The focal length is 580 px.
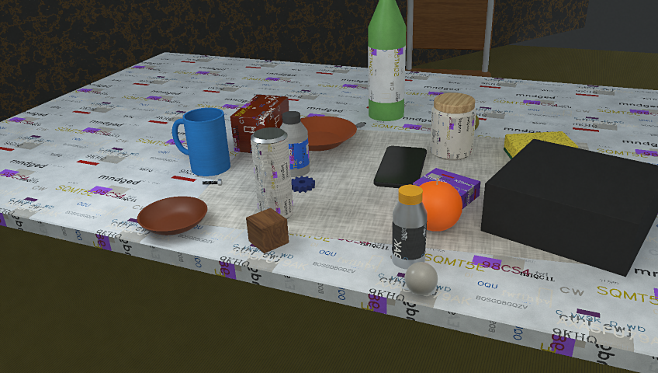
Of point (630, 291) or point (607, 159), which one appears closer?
point (630, 291)

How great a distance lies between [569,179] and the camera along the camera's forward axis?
31.07 inches

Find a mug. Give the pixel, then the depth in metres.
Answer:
(204, 141), 0.986 metres

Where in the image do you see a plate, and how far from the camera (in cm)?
(327, 131), 116.5 cm

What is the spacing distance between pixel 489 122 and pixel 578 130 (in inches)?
6.68

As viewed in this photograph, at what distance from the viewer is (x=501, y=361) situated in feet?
5.901

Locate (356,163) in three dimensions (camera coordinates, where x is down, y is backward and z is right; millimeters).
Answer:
(-41, -1039, 49)

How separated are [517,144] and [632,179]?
0.820 feet

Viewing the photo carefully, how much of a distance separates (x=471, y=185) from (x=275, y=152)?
30.7 cm

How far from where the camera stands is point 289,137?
0.967m

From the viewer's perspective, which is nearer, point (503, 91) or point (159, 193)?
point (159, 193)

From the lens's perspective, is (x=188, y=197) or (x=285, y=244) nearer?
(x=285, y=244)

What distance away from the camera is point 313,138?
1.137m

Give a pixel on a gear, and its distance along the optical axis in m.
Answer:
(303, 184), 0.955 m

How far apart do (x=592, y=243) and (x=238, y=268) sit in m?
0.458

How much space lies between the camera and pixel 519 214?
0.778 meters

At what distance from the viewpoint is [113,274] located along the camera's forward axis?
2.282m

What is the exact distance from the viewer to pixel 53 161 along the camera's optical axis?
3.606 ft

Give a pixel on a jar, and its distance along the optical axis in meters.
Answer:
(452,126), 1.000 meters

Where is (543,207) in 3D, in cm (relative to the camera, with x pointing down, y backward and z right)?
(2.7, -75.2, 27.8)

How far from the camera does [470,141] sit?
1024mm
